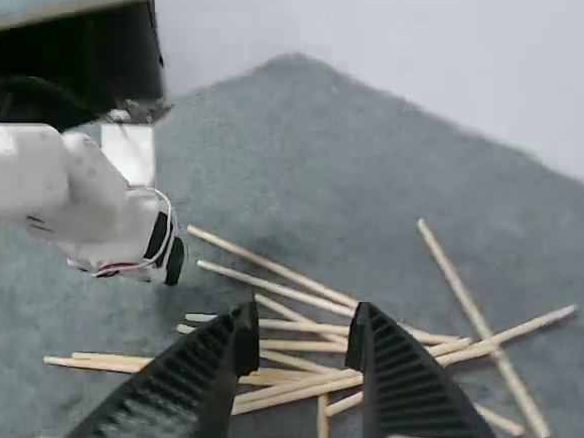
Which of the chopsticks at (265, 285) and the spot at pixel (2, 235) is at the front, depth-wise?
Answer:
chopsticks at (265, 285)
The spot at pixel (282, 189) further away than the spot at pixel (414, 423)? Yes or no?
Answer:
Yes
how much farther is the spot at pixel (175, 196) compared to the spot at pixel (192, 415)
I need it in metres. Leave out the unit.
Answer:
0.403
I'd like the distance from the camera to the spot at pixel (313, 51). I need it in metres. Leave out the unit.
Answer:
0.654
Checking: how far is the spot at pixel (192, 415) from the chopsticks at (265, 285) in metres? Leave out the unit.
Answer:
0.297
